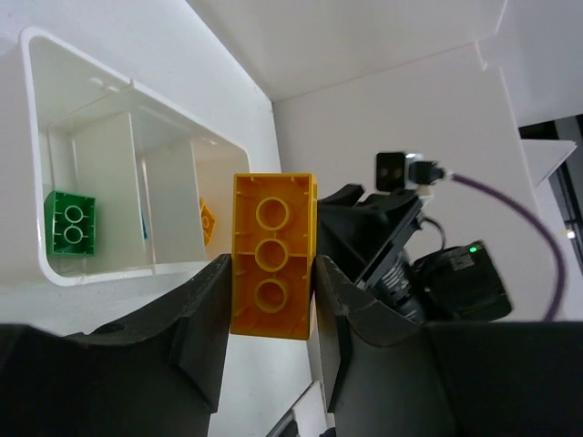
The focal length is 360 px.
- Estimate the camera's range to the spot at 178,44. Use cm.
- I'd estimate 52.2 cm.
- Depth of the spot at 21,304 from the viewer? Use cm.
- Maybe 24.4 cm.
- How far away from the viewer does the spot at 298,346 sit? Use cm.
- Looks like 77.0 cm.
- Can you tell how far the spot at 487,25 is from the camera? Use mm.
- Maybe 770 mm.
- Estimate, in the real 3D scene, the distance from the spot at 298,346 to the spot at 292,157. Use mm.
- Roughly 471 mm.
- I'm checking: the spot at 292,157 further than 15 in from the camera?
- yes
